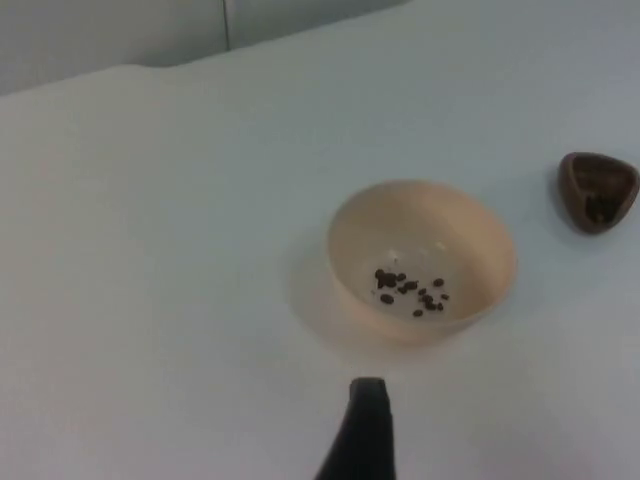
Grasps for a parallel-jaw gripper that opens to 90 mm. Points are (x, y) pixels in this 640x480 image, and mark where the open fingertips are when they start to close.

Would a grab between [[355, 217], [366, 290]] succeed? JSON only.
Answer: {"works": false, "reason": "too_narrow"}

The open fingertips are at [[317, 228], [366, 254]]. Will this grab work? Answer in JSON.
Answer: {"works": true}

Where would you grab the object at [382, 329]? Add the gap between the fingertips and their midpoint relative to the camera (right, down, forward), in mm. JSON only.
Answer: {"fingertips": [[364, 354], [390, 308]], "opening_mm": 46, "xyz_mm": [40, 60, 459]}

